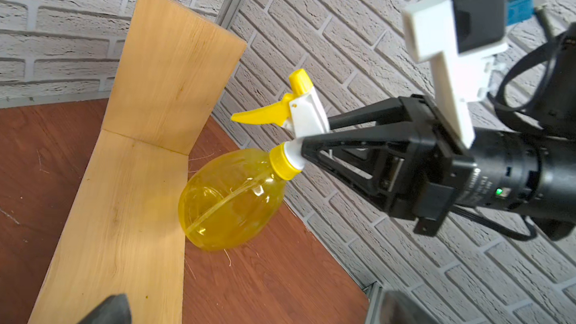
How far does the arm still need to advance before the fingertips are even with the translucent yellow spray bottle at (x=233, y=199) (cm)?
14.3 cm
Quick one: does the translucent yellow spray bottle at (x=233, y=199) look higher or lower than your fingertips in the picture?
higher
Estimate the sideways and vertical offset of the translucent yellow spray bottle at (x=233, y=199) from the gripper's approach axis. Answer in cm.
2.3 cm left; 6.5 cm down
